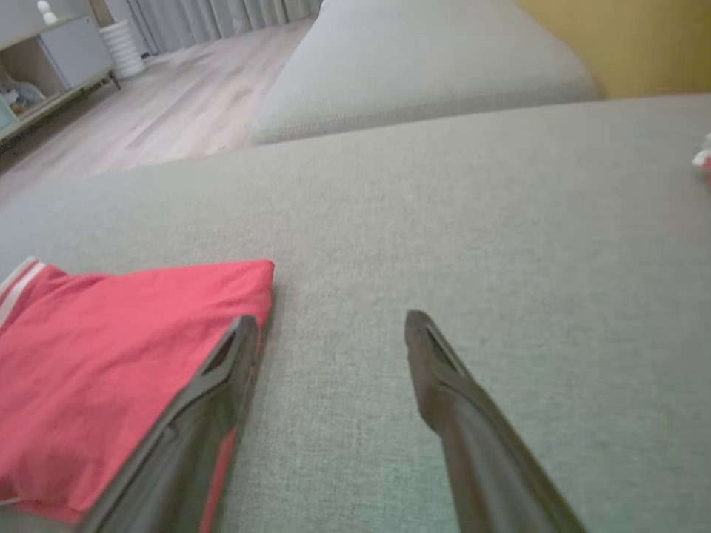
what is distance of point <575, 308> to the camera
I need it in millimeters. approx. 201 mm
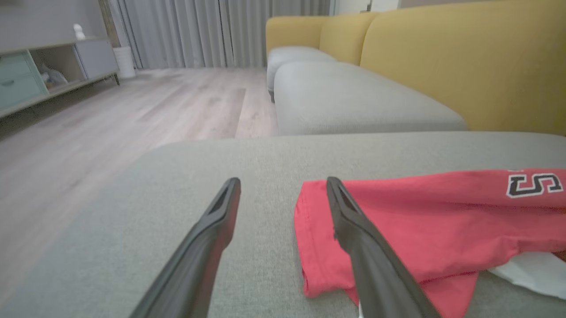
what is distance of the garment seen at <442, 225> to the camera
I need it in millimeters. approx. 208 mm
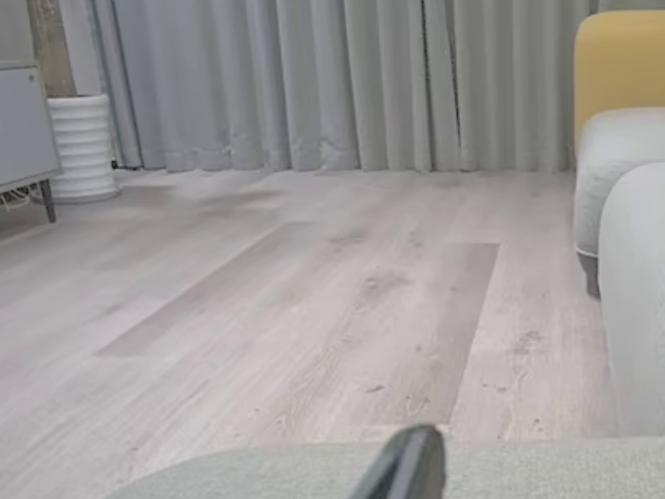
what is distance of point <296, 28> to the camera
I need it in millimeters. approx. 3802 mm
